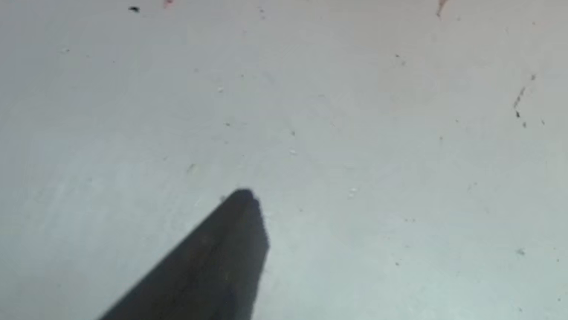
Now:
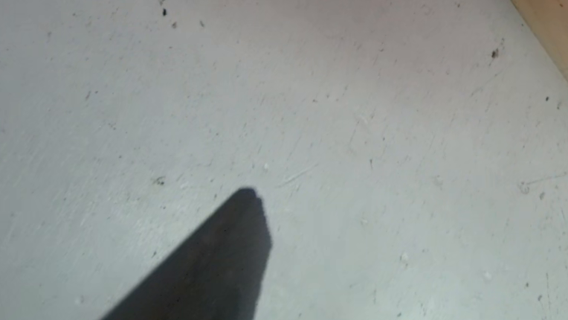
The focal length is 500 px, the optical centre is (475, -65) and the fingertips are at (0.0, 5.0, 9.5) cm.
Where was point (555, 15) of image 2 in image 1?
out of view
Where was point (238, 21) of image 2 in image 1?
[566, 118]
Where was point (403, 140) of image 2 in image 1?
out of view
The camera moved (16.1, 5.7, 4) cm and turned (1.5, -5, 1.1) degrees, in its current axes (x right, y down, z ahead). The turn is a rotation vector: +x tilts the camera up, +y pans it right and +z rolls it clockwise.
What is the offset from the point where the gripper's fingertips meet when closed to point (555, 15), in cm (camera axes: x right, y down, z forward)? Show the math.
Same point in image 1: out of view, so can't triangulate
Depth by eye ≈ 20.7 cm
Right of the camera ≈ 3.3 cm
Down from the camera ≈ 3.1 cm
From the fingertips = (right, down, depth) − fingertips = (3.3, 3.1, 20.7) − (0.0, 5.0, 9.5) = (3.3, -1.9, 11.2) cm
Between the fingers? no
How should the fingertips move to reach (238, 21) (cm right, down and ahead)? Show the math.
Same point in image 1: (566, 118)
Lens distortion: small
Without the rotation = (566, 118) rotated by (-1.5, 5, -1.1) degrees = (617, 135)
Shift in x = 617 − 238 = 379 px
Pixels from centre = 617 − 475 = 142 px
Depth = (focal length × move right − pixels from centre × move ahead) / shift = (500 × 16.1 − 142 × 4) / 379 = (8050 − 568) / 379 = 7482 / 379 = 19.7 cm
Right of the camera ≈ -9.4 cm
Down from the camera ≈ 3.2 cm
From the fingertips = (right, down, depth) − fingertips = (-9.4, 3.2, 19.7) − (0.0, 5.0, 9.5) = (-9.4, -1.8, 10.2) cm
Between the fingers? no
